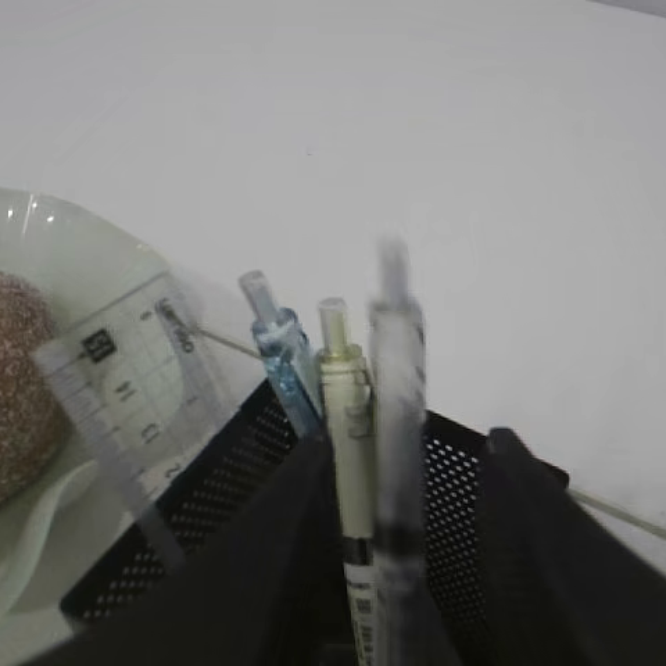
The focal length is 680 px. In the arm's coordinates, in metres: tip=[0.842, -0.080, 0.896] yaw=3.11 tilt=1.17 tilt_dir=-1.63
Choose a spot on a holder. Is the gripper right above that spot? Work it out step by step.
Holder: at (453, 479)
Spot straight below the gripper: (373, 664)
Gap right in the picture ≈ 0.015 m
Gap up in the picture ≈ 0.014 m
Picture right, in the arm's axes = (cos(yaw), sin(yaw)) = (cos(3.11), sin(3.11)) = (-1.000, 0.032)
Picture up, in the arm's axes = (-sin(yaw), cos(yaw)) = (-0.032, -1.000)
Move = gap right × picture right + gap up × picture up = 0.015 × (-1.000, 0.032) + 0.014 × (-0.032, -1.000) = (-0.015, -0.014) m
Target = tip + move = (0.842, -0.080) + (-0.015, -0.014) = (0.827, -0.094) m
Distance to move = √((-0.015)² + (-0.014)²) = 0.021 m
Lined up (within 0.02 m)? 0.021 ≥ 0.02, so no
